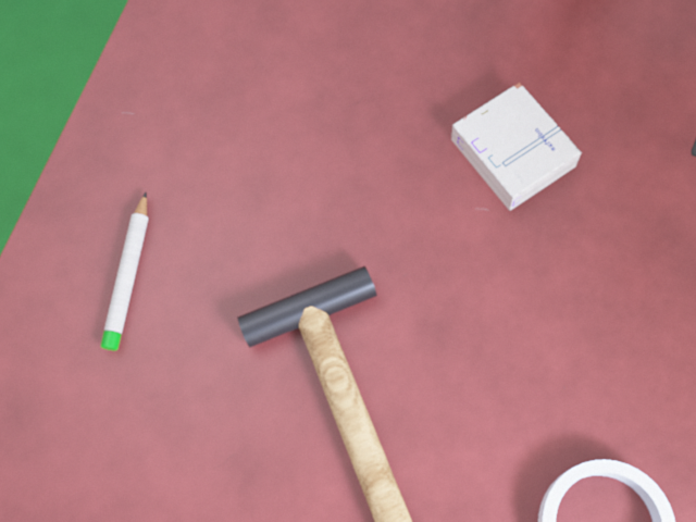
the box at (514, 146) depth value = 66 cm.
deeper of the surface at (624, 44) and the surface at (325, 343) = The surface at (624, 44).
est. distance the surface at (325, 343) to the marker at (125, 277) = 18 cm.
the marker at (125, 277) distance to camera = 67 cm.
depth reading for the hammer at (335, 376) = 61 cm.
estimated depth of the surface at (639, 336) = 63 cm.
